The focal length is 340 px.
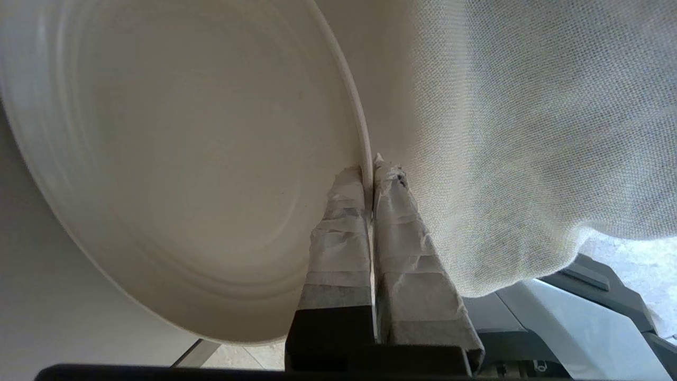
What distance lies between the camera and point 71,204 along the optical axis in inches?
7.50

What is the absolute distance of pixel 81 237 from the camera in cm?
19.1

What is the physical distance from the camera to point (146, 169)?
0.643ft

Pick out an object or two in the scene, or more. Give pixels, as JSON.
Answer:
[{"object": "plate", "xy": [185, 159]}]

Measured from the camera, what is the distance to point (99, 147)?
0.630 feet

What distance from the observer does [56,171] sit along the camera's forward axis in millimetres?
185

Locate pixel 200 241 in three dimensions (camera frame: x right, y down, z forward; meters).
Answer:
(-0.083, 0.029, 0.200)

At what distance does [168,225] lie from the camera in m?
0.20

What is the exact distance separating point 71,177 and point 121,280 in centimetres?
6.4

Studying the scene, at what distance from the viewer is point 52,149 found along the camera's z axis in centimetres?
18.2

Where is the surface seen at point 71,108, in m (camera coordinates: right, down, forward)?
(-0.145, -0.045, 0.181)

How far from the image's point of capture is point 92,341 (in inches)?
8.41
